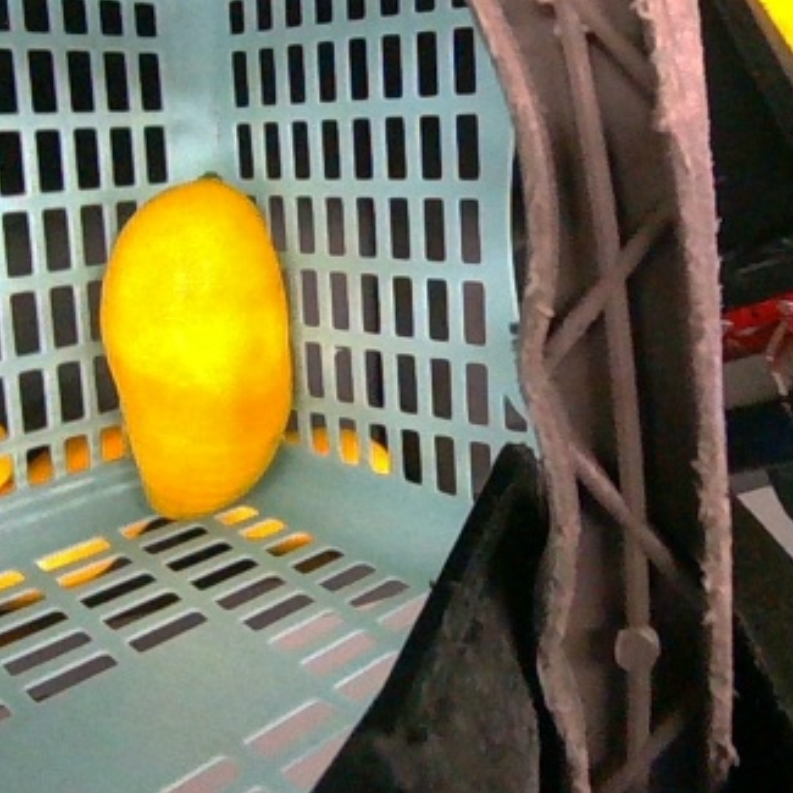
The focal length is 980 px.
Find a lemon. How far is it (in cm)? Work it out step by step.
Pixel: (196, 350)
Edges: (164, 191), (241, 499)
Size in the image = √((241 - 164)² + (499 - 191)²) = 317 px
Actual size ≈ 10.9 cm
Depth = focal length · actual size / size in the image = 980 · 10.9 / 317 = 33.7 cm
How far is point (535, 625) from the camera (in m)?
0.07
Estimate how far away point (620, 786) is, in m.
0.07
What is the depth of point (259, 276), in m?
0.33
